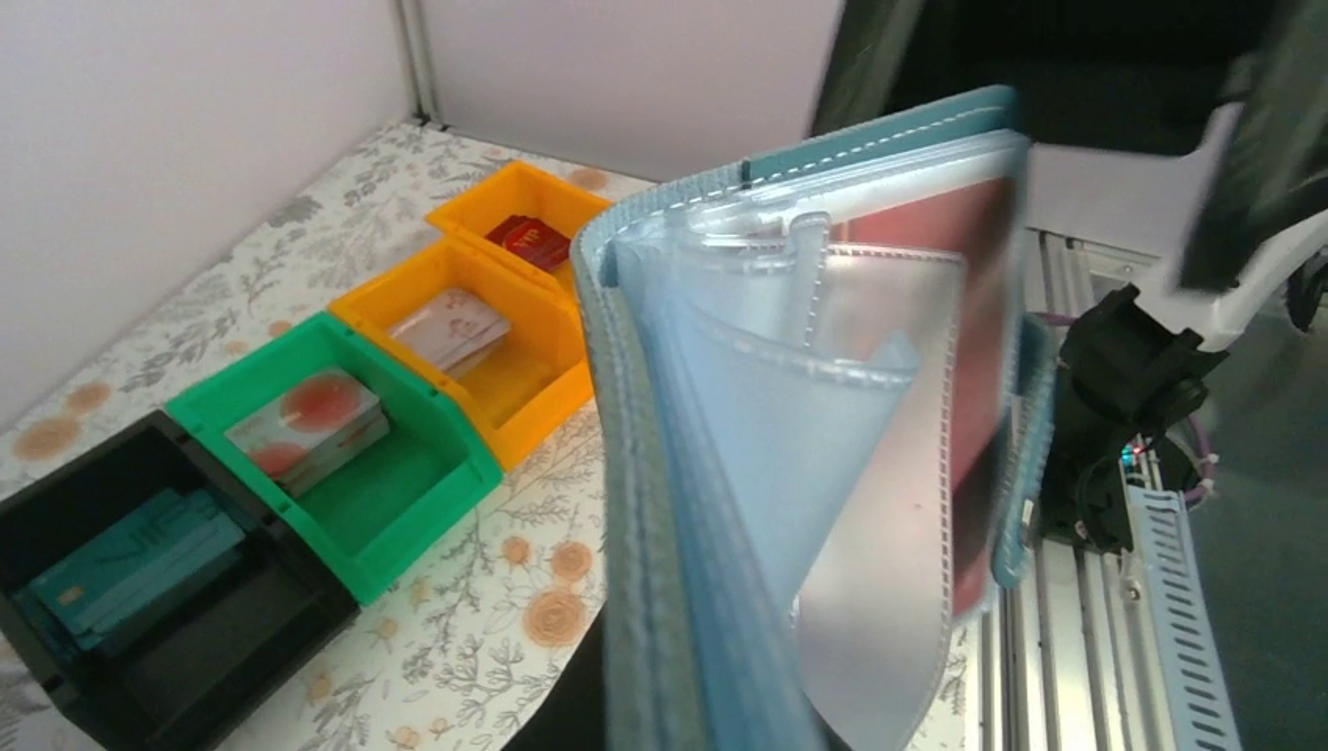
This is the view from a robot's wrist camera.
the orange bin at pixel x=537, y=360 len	7.2 inches
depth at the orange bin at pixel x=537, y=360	22.4 inches
